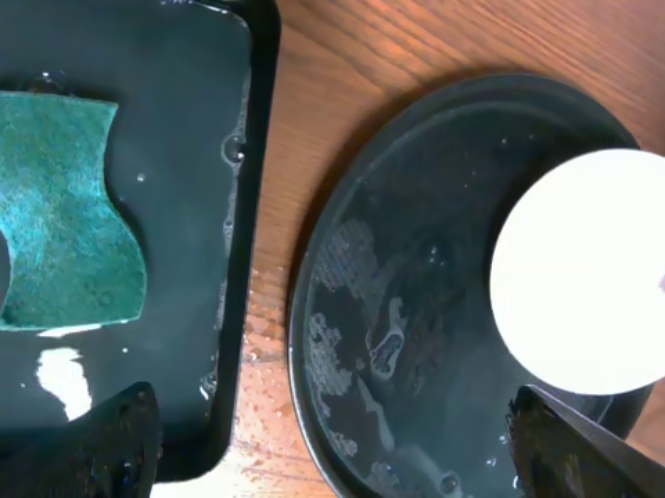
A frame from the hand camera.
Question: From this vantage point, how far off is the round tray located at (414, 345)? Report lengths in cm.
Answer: Approximately 32.8 cm.

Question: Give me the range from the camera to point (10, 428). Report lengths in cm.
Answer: Approximately 24.1 cm.

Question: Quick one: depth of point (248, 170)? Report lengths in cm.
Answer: Approximately 26.8 cm.

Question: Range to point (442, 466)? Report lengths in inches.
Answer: Approximately 13.6 in.

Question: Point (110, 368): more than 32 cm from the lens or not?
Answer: No.

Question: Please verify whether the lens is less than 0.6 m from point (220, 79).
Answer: Yes.

